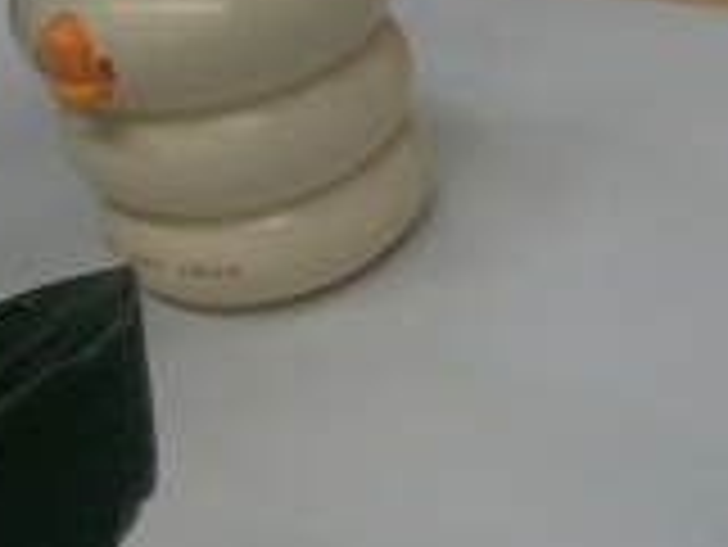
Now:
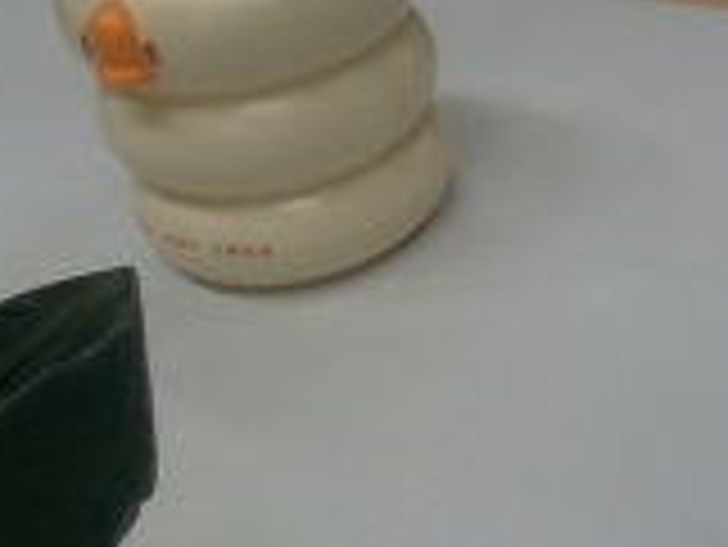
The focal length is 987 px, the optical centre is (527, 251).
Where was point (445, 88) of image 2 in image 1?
[424, 92]
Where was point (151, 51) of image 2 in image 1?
[107, 68]
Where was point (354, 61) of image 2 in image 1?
[325, 73]
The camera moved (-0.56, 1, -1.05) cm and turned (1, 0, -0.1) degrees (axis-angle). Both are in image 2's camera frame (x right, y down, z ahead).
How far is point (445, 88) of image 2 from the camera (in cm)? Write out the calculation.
In image 1: (424, 92)
Lens distortion: small
With the camera's turn undone = (424, 92) rotated by (-1, 0, 0.1) degrees = (425, 109)
Shift in y = 109 − 88 = 21 px
Pixels from centre = 109 − 251 = -142 px
Depth = (focal length × move down − pixels from centre × move ahead) / shift = (987 × 1 − (-142) × (-1.05)) / 21 = (987 − 149.1) / 21 = 837.9 / 21 = 39.9 cm
